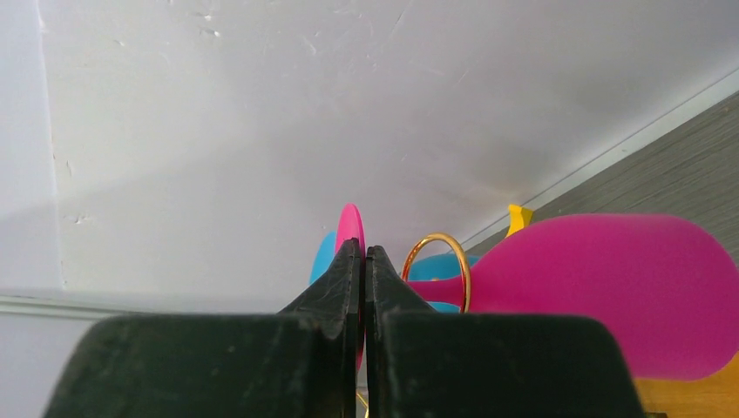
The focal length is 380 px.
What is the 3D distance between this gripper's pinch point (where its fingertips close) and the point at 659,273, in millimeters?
130

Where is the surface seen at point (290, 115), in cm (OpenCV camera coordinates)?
(-8.6, -10.0, 39.8)

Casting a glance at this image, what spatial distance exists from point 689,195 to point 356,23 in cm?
37.5

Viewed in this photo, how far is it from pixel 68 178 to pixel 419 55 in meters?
0.44

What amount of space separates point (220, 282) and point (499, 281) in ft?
2.23

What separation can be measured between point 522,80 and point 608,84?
0.10 meters

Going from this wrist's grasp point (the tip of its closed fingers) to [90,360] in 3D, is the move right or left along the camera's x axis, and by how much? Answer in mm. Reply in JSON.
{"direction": "left", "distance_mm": 21}

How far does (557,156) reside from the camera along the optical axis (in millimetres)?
484

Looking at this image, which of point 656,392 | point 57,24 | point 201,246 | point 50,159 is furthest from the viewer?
point 201,246

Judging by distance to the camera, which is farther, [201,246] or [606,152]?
[201,246]

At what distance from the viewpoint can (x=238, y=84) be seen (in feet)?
1.18

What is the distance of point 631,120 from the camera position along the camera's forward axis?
1.442ft

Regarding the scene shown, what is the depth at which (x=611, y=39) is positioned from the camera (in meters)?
0.35

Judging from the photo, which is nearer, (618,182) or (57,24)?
(57,24)

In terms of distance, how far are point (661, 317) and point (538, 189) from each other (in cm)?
40.4

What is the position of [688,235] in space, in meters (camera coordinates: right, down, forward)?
(0.145, 0.012, 0.171)

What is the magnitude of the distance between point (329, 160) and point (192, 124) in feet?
0.51

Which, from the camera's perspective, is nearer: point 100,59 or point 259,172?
point 100,59

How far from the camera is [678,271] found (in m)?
0.16

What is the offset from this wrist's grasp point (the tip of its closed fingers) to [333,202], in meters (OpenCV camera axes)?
(-0.052, -0.028, 0.389)

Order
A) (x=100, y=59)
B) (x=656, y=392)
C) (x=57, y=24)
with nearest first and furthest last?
(x=57, y=24) < (x=100, y=59) < (x=656, y=392)

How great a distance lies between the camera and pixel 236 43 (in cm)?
32.5

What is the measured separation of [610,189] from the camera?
1.489 ft

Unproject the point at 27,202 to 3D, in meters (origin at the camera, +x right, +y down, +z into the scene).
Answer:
(-0.454, -0.010, 0.491)

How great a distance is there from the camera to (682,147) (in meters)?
0.40

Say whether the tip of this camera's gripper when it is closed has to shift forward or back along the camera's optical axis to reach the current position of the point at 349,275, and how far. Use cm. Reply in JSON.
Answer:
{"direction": "back", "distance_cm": 4.4}

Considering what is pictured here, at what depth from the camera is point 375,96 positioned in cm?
38.3
